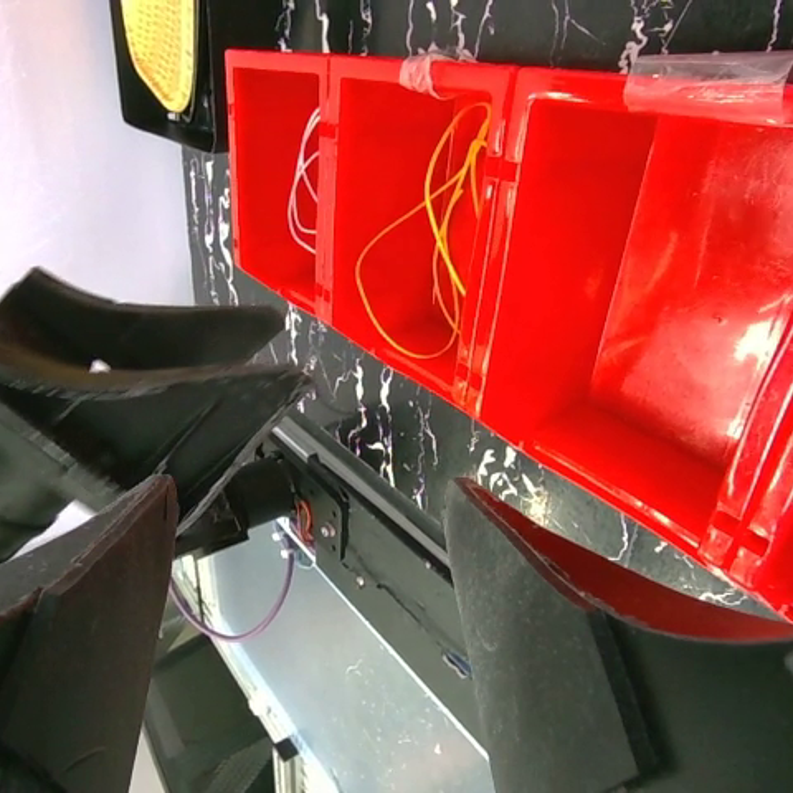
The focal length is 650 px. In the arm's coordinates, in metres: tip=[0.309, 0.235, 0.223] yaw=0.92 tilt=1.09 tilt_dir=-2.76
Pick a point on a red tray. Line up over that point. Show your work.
Red tray: at (650, 346)
Going straight down, the gripper lands at: (773, 340)
Error right in the picture ≈ -0.048 m
Error up in the picture ≈ -0.016 m
Picture right, in the arm's axes = (cos(yaw), sin(yaw)) = (cos(0.92), sin(0.92)) = (0.606, 0.796)
Picture up, in the arm's axes = (-sin(yaw), cos(yaw)) = (-0.796, 0.606)
Move = error right × picture right + error up × picture up = -0.048 × (0.606, 0.796) + (-0.016) × (-0.796, 0.606) = (-0.016, -0.048) m
Target = tip + move = (0.309, 0.235) + (-0.016, -0.048) = (0.293, 0.187) m
Length of the move = √((-0.016)² + (-0.048)²) = 0.051 m
Lined up to begin with (within 0.02 m)? 0.051 ≥ 0.02, so no
